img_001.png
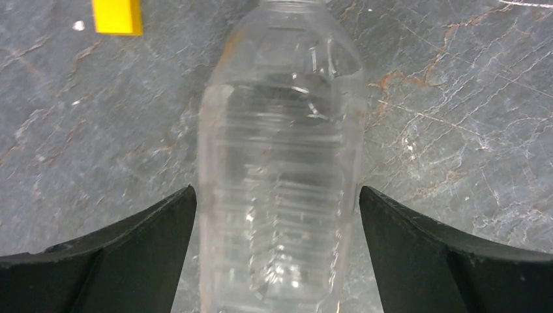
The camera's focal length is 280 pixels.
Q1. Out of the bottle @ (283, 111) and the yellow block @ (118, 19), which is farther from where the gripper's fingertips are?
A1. The yellow block.

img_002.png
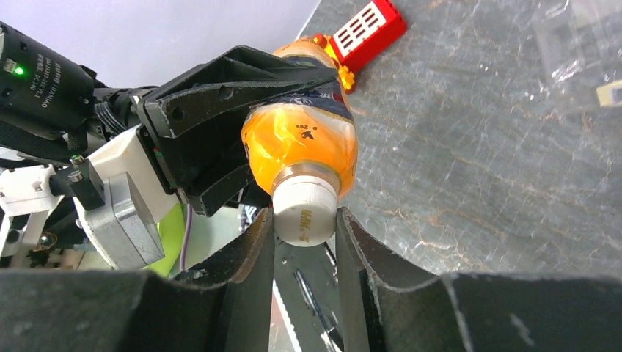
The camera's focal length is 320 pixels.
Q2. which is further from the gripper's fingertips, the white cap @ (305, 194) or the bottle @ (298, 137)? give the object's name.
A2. The bottle.

